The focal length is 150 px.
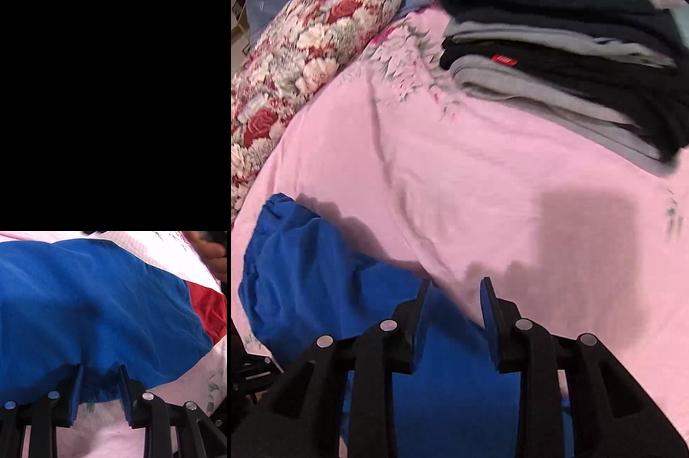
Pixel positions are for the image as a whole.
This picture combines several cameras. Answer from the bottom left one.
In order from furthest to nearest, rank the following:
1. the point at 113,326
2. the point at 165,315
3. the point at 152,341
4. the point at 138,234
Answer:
the point at 138,234 → the point at 165,315 → the point at 152,341 → the point at 113,326

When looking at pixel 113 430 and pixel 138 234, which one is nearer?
pixel 113 430

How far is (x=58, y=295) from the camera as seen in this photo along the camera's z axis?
0.118m

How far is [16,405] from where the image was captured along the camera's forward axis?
0.064 meters

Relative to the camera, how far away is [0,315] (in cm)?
8.9

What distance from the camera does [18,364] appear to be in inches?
3.67

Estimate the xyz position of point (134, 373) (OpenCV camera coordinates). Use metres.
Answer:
(0.020, 0.028, 0.140)

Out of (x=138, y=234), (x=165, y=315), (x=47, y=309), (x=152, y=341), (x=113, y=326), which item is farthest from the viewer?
(x=138, y=234)

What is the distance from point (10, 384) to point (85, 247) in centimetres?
16.8

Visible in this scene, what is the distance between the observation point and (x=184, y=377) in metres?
0.177

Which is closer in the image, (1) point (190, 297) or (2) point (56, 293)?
(2) point (56, 293)

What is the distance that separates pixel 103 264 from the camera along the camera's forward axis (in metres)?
0.153

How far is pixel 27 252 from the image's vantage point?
0.351 ft

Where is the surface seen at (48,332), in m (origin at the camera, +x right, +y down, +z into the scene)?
(-0.052, -0.009, 0.108)

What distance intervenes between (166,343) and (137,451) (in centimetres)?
12.9

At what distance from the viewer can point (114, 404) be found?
127 mm

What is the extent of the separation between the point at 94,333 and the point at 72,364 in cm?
3.4

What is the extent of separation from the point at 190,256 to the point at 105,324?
19.71 inches

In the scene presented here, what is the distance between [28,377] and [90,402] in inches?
2.19

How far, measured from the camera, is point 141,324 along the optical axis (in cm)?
15.9

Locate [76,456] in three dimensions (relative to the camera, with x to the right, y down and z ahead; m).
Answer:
(-0.029, 0.098, 0.096)

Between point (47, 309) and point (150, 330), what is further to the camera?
point (150, 330)

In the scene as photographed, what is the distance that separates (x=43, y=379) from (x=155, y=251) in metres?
0.334
